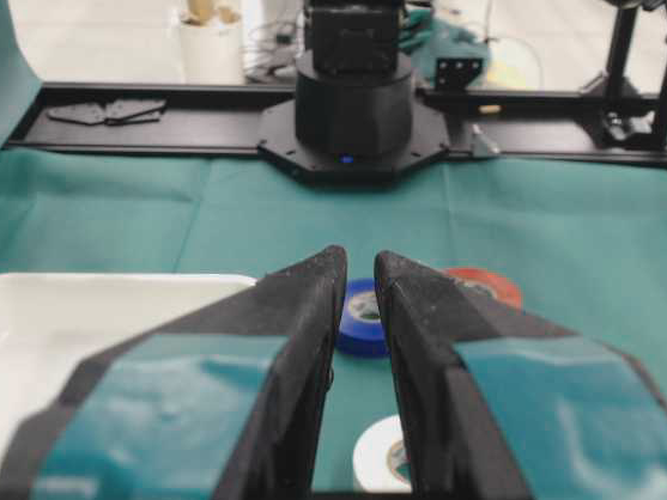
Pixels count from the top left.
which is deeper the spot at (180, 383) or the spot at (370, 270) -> The spot at (370, 270).
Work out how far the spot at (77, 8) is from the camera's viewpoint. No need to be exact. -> 345 cm.
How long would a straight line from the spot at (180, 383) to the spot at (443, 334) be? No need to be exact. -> 4 cm.
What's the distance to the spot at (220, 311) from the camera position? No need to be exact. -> 12 cm.
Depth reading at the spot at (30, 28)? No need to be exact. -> 320 cm.
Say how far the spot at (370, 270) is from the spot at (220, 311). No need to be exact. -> 54 cm.
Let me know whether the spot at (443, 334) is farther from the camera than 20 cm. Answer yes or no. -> No.
